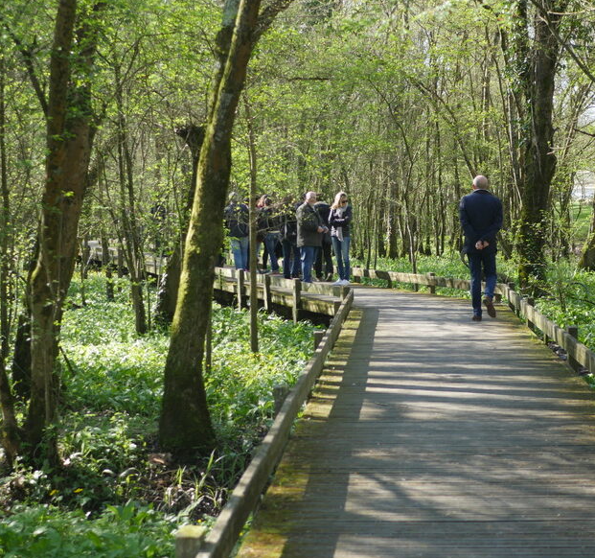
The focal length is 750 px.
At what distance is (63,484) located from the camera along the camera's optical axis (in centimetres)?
796

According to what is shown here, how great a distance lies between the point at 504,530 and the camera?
495cm

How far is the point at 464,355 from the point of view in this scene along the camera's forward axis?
34.3ft

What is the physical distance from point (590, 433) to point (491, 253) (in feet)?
17.3

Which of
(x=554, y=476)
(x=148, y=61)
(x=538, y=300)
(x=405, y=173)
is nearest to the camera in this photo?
(x=554, y=476)

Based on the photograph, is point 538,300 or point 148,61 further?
point 538,300

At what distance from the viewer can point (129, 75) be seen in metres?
11.7

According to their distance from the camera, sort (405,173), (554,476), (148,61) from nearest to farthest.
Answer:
1. (554,476)
2. (148,61)
3. (405,173)

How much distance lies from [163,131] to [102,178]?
196cm

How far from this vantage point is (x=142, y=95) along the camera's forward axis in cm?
1244

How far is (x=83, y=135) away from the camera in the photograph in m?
9.54

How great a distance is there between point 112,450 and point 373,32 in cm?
1547

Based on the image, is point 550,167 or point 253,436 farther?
point 550,167

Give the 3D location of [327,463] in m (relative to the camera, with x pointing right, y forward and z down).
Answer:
(0.25, 6.29, 1.54)

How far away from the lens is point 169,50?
11108 millimetres

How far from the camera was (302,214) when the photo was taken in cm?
1589

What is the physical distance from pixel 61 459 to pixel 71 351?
5939mm

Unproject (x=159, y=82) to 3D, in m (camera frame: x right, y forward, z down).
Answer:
(-2.32, 12.50, -3.30)

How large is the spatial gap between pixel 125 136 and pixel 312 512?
10.2 m

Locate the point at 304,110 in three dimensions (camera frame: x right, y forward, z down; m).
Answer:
(0.19, 21.41, -4.81)

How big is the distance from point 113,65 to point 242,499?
7982 mm

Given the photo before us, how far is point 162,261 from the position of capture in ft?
55.1

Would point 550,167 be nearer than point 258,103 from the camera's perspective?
No
